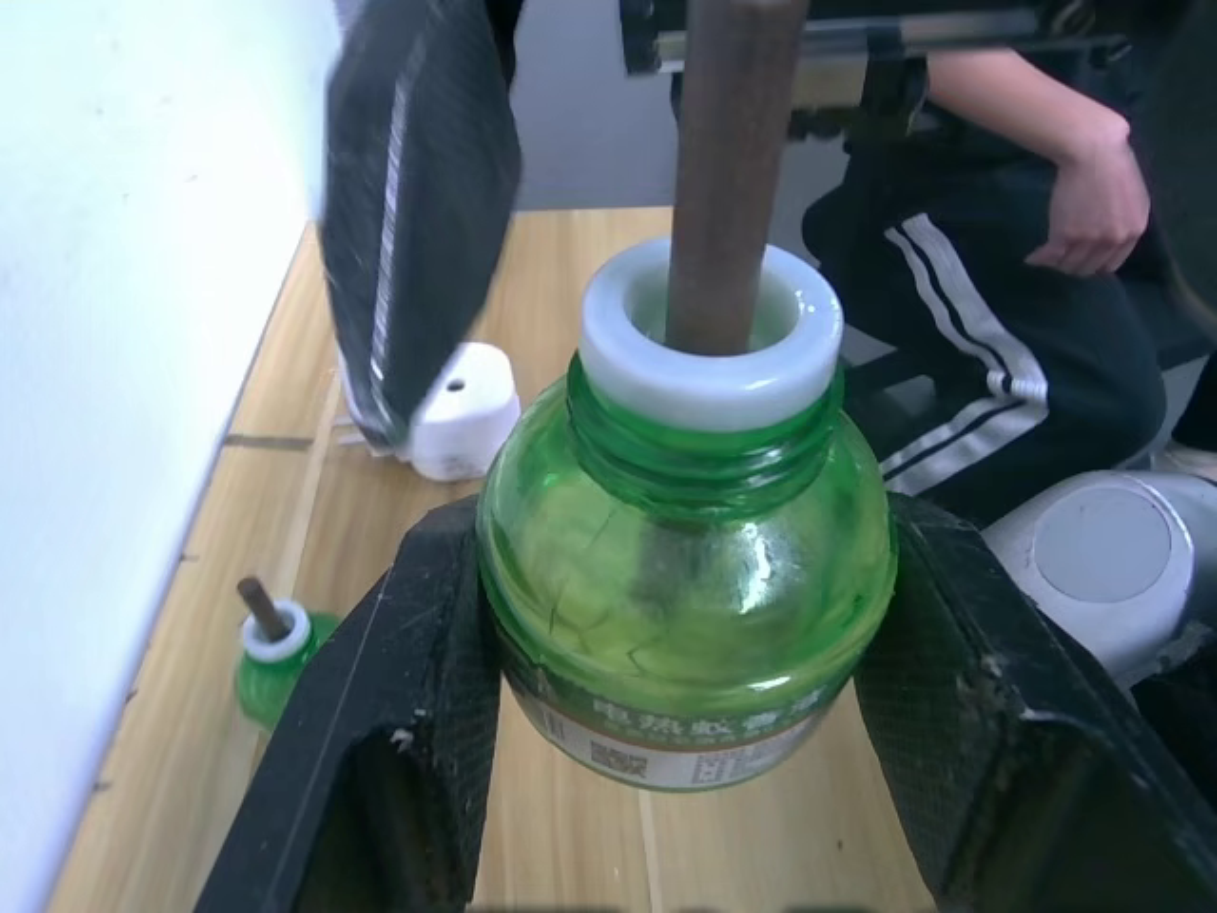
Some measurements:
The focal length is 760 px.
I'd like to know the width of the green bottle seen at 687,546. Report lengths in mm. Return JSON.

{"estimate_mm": 39}

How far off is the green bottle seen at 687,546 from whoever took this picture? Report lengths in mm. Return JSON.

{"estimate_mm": 63}

